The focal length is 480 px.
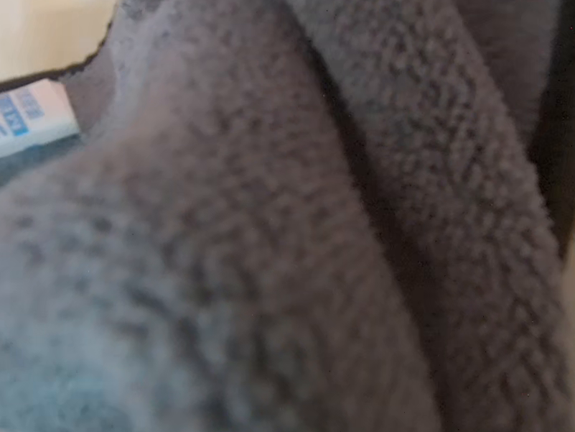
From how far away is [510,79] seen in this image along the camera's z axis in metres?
0.074

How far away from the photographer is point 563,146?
0.072m

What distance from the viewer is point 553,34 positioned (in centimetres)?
7.1

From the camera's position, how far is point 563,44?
2.77 inches

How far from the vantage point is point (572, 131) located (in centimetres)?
7.1

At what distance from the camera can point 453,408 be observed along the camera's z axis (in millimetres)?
61
